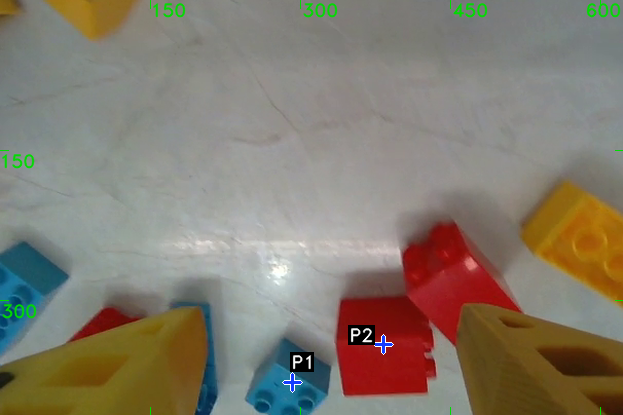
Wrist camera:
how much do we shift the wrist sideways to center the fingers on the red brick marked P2 right by 24 mm
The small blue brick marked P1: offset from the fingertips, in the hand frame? left by 18 mm, down by 109 mm, forward by 67 mm
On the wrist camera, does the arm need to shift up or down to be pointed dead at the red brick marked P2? down
